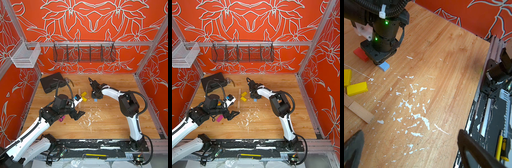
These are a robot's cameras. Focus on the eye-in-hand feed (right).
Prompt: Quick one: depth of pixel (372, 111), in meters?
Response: 0.264m.

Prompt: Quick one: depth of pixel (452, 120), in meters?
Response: 0.332m.

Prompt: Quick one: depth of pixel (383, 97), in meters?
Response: 0.291m.

